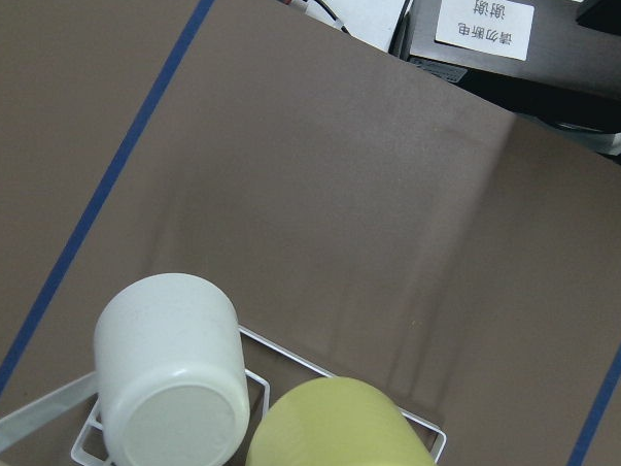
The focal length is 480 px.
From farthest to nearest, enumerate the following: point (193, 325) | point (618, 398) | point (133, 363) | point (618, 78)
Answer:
point (618, 78) → point (618, 398) → point (193, 325) → point (133, 363)

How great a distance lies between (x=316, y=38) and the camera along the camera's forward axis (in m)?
0.37

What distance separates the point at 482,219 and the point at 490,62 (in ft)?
0.47

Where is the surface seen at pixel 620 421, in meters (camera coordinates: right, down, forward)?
(0.229, 0.139, 0.346)

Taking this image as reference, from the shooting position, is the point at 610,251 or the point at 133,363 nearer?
the point at 133,363

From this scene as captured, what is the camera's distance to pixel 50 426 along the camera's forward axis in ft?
1.11

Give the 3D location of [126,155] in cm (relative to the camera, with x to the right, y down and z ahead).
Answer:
(-13.7, -5.8, 35.8)

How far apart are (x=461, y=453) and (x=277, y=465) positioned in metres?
0.24

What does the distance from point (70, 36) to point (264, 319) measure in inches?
10.21

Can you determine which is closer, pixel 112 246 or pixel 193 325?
pixel 193 325

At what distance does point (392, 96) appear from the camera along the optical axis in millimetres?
364

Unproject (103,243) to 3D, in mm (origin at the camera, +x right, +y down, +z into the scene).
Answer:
(-152, 8, 352)

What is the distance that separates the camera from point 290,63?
1.199 feet

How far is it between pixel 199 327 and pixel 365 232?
174 mm

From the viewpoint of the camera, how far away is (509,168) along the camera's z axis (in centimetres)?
36.1

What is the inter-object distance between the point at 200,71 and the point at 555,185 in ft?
0.93

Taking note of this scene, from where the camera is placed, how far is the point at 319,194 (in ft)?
1.17

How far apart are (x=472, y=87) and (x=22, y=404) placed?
44.4cm

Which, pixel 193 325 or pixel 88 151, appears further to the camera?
pixel 88 151

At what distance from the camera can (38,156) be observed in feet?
1.17

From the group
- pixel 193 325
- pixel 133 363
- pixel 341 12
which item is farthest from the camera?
pixel 341 12

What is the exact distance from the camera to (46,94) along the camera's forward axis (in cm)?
36.1

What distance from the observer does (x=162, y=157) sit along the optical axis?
358 millimetres
